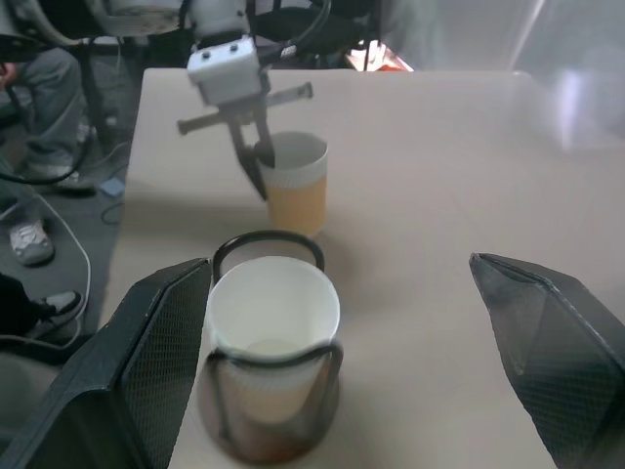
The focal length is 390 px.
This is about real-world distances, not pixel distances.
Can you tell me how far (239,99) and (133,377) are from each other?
27.6 cm

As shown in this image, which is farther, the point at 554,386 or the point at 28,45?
the point at 28,45

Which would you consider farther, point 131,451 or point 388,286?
point 388,286

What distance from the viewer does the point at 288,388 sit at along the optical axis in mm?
214

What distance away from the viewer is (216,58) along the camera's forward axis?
282 mm

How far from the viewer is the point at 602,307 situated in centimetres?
6.7

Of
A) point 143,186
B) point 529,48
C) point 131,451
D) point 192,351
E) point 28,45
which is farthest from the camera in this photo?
point 529,48

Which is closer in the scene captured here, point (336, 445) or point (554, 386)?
point (554, 386)

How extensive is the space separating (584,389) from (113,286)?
352mm

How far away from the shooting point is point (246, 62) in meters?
0.280

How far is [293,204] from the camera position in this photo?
0.363 metres

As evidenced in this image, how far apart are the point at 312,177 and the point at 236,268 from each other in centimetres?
15.2

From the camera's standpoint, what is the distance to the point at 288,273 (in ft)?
0.766

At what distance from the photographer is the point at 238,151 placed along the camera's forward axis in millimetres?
338

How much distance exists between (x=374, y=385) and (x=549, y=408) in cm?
23.4

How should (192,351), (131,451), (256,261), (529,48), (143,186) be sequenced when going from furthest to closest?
(529,48) → (143,186) → (256,261) → (192,351) → (131,451)

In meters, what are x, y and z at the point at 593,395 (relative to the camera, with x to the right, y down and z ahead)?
(0.046, 0.026, 0.062)

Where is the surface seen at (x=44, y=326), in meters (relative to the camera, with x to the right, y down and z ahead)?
(-0.720, 0.255, 1.047)

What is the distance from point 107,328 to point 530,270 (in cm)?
8.3

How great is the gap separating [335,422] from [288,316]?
0.087 metres

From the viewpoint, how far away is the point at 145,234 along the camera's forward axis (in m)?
0.388

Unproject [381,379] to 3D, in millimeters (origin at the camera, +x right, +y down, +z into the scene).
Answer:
(57, 111, 295)

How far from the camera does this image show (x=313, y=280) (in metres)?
0.230
